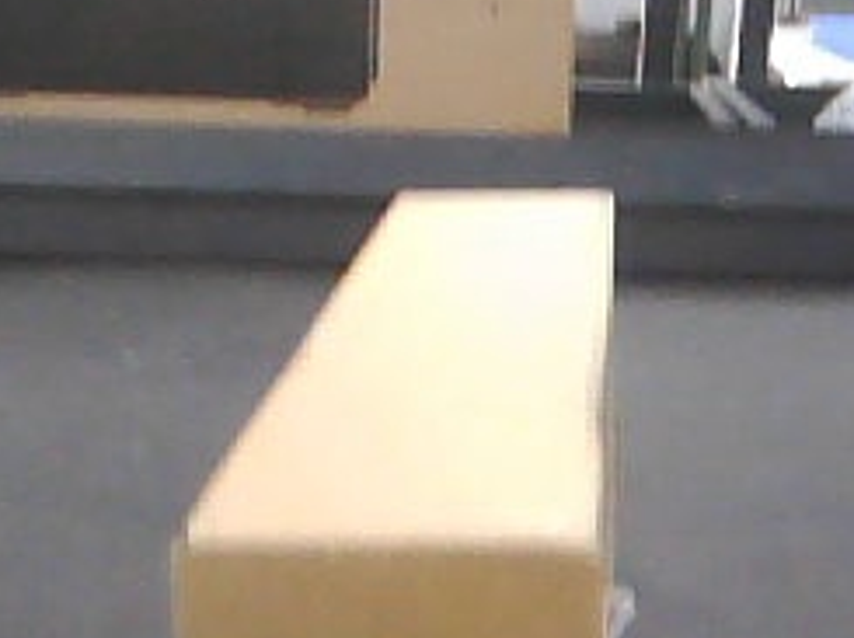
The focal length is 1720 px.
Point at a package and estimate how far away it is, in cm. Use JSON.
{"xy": [402, 500], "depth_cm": 22.7}
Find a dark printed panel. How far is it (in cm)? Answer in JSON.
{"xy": [148, 26], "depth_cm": 92.9}
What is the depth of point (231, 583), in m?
0.215
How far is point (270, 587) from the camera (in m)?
0.215
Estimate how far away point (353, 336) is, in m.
0.304
